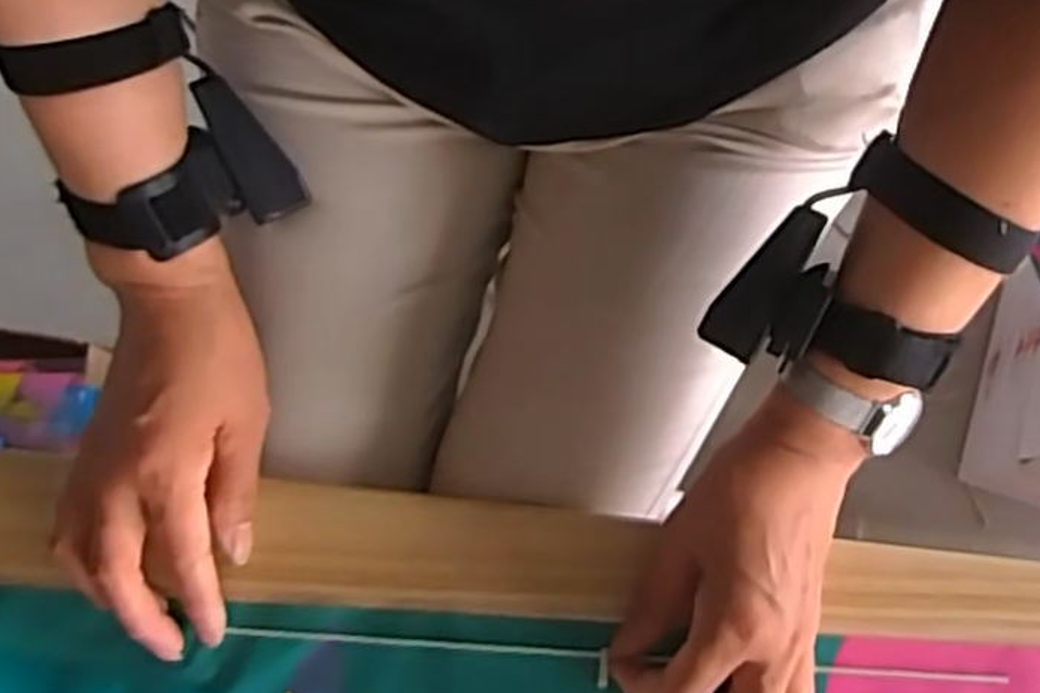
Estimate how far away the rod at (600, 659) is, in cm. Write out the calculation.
Edges: (230, 635), (1005, 684)
True size ≈ 36.0 cm
Size in pixels = √((1005 - 230)² + (684 - 635)²) = 777 px
Focal length ≈ 1010 px
Depth = focal length × true size / size in pixels = 1010 × 36.0 / 777 = 46.8 cm
